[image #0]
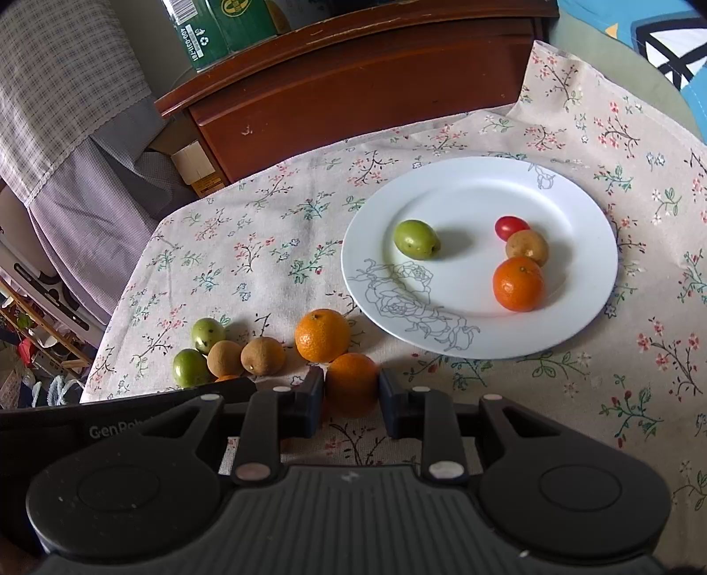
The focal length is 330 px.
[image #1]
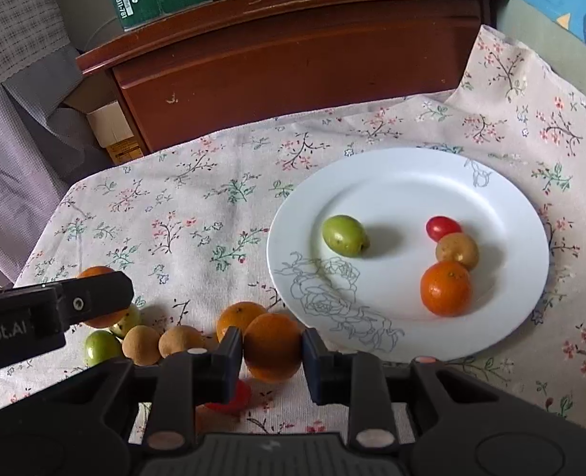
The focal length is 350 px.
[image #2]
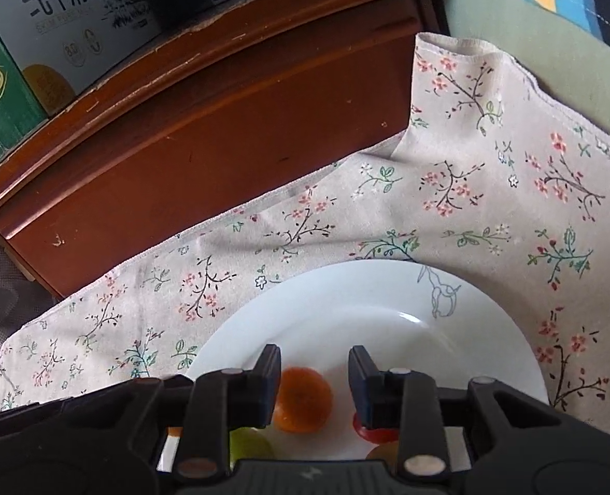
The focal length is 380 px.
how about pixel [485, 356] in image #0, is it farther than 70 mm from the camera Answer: Yes
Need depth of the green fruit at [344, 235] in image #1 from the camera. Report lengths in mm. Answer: Close to 232 mm.
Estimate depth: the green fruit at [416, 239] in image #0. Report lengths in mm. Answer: Depth: 212 mm.
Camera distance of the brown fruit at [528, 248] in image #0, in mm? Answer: It's about 178 mm away.
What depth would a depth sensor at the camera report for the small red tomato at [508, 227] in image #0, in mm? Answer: It's about 204 mm away.
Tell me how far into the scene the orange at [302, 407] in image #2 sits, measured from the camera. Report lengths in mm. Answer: I'd estimate 172 mm.
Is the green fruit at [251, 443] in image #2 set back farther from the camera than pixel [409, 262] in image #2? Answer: No
